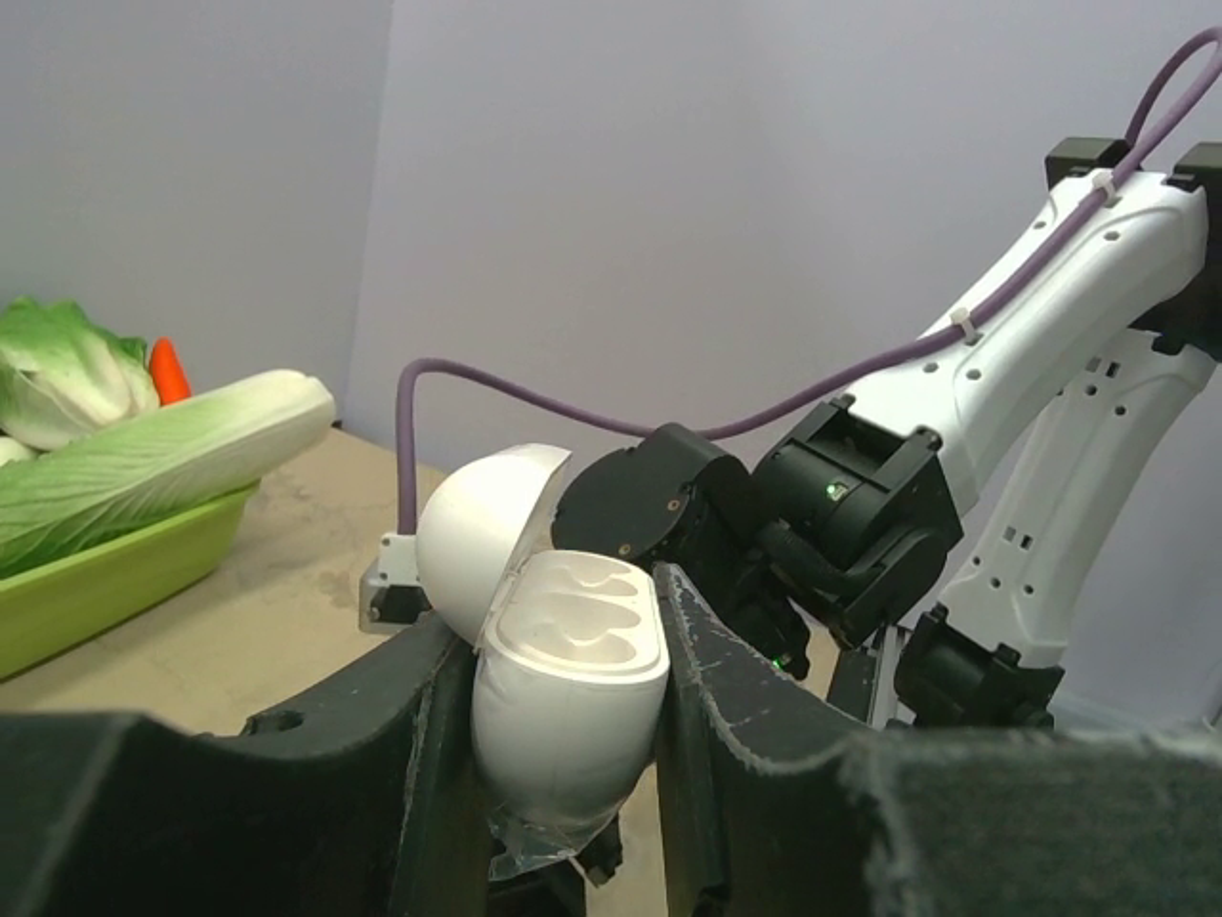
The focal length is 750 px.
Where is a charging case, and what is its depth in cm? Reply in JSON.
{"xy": [562, 625], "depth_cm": 10.2}
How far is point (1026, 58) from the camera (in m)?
0.63
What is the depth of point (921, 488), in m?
0.29
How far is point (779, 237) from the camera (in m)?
0.74
